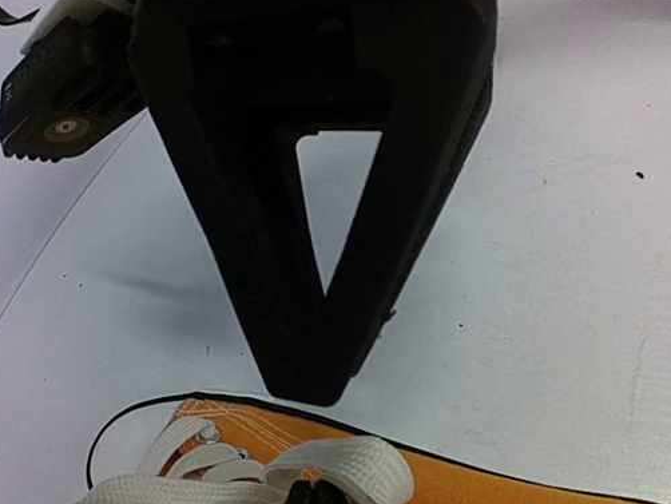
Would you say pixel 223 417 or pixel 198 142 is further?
pixel 223 417

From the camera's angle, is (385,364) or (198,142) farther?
(385,364)

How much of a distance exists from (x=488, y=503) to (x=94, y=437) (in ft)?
0.76

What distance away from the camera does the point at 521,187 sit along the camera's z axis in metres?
0.21

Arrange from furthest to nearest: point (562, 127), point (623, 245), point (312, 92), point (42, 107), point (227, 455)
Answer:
1. point (562, 127)
2. point (623, 245)
3. point (227, 455)
4. point (42, 107)
5. point (312, 92)

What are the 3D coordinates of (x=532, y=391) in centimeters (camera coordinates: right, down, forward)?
(7.4, 5.1, 15.4)

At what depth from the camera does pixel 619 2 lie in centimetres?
27.5

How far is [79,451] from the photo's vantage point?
231 mm

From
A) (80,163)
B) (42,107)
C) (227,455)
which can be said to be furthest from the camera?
(80,163)

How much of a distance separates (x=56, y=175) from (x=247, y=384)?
17.65 inches

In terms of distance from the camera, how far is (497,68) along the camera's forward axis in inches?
11.05

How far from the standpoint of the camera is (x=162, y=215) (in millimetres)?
348

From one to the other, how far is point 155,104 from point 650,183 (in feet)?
0.69

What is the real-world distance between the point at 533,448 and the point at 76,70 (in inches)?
7.29

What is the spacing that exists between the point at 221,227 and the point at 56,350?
12.26 inches

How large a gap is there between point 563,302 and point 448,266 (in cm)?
5.6

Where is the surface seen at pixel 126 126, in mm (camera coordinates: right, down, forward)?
(-279, -170, 551)

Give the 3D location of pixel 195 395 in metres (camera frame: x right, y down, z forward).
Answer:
(-0.067, 0.069, 0.205)

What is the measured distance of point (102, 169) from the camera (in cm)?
49.4

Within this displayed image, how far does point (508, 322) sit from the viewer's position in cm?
17.6

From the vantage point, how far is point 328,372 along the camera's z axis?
0.09 m

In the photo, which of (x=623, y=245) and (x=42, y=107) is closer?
(x=42, y=107)

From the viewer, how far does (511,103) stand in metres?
0.26
